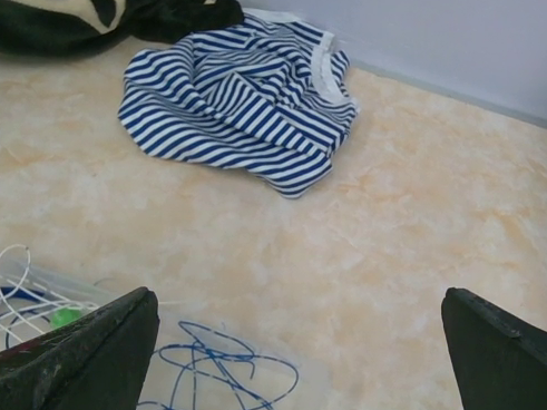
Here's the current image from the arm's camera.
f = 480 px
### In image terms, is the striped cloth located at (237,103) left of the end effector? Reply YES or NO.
YES.

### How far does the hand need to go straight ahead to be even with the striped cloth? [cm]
30.7 cm.

